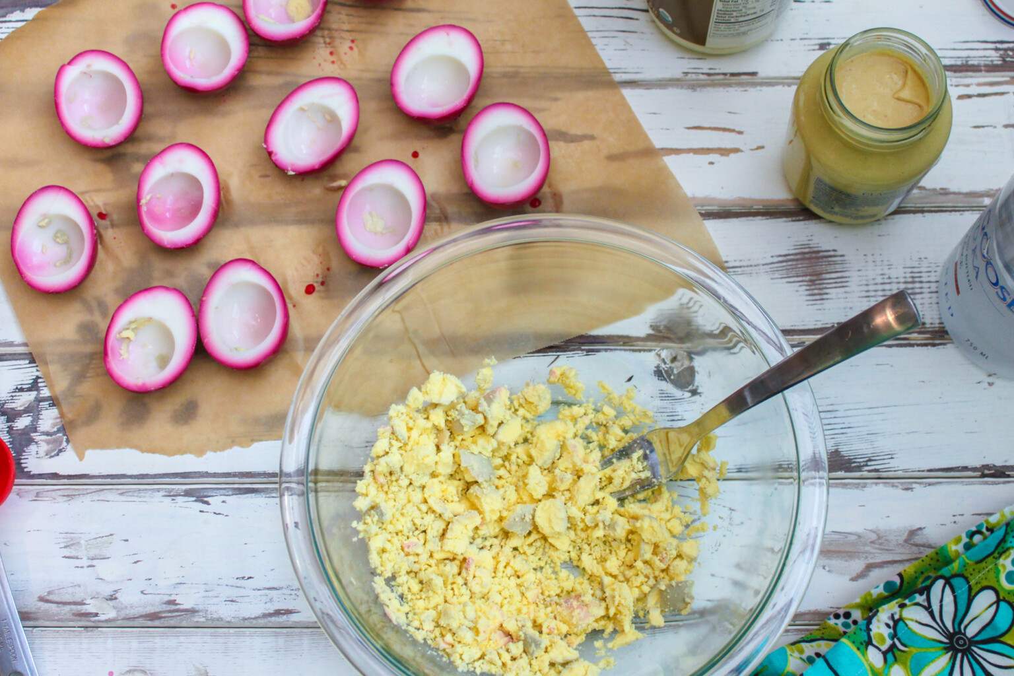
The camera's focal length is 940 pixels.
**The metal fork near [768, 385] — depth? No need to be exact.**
39 centimetres

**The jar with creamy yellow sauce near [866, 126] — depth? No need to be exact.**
42 centimetres

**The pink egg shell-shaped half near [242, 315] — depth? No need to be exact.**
53 centimetres

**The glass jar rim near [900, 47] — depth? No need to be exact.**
45 centimetres

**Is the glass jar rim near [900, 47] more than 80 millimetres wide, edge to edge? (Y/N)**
N

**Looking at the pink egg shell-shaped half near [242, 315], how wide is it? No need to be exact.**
5 centimetres

